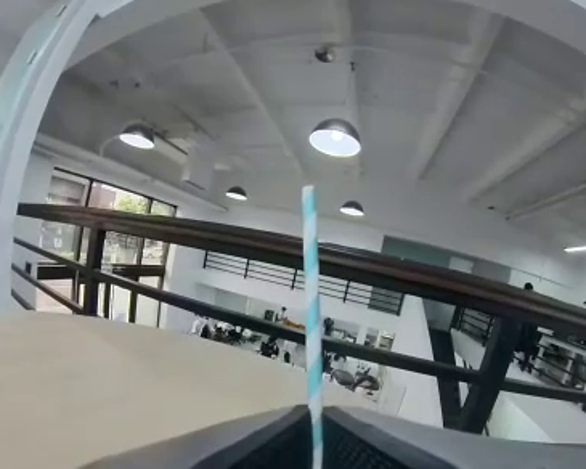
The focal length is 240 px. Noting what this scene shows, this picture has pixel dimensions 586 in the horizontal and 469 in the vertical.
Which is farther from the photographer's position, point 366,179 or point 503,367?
point 366,179

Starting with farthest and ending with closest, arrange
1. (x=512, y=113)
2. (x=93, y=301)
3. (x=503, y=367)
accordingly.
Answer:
(x=512, y=113), (x=93, y=301), (x=503, y=367)

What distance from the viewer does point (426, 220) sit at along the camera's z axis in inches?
223.48

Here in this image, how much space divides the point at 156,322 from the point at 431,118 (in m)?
7.820

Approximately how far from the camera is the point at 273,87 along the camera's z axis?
11.940ft

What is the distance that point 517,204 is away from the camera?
14.993ft

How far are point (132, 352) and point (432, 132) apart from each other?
4695mm

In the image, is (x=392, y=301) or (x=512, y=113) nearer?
(x=512, y=113)

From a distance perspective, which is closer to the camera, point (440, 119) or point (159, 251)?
point (440, 119)

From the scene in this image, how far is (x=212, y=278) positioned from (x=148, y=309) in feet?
6.477

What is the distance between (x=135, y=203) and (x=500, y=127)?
7062 millimetres

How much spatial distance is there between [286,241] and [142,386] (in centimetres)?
43.2

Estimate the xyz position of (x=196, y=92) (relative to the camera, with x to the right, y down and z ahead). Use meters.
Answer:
(-1.534, -2.312, 3.704)

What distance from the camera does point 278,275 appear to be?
6.511 metres

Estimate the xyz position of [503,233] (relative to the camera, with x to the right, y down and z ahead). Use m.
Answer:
(5.410, -0.299, 5.081)

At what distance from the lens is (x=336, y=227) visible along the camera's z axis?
6229 mm

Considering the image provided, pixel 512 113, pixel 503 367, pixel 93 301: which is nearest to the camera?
pixel 503 367

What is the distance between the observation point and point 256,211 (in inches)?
266.42

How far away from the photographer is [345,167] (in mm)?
5888

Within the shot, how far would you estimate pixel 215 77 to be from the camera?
11.130ft

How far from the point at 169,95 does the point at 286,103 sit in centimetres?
191.0

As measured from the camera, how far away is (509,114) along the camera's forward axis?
2700 mm

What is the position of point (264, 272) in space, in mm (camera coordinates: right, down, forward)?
(-804, 1017, 6621)
